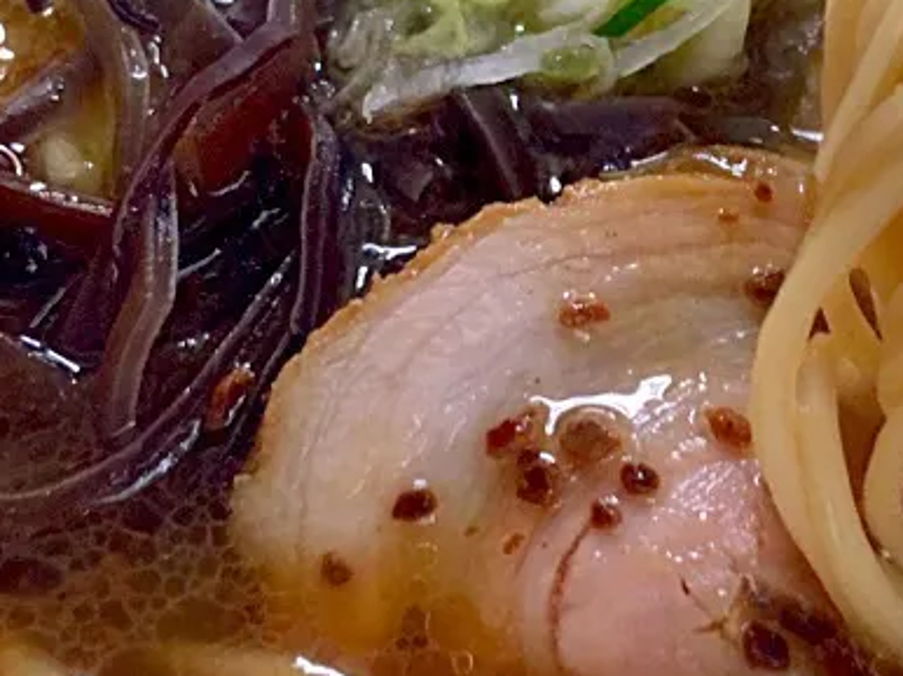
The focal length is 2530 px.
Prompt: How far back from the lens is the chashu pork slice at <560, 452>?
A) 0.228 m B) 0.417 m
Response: A

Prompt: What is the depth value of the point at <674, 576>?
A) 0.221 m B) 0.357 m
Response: A

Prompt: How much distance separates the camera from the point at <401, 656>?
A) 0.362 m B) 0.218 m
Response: B

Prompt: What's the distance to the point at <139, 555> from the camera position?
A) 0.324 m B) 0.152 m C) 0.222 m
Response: C

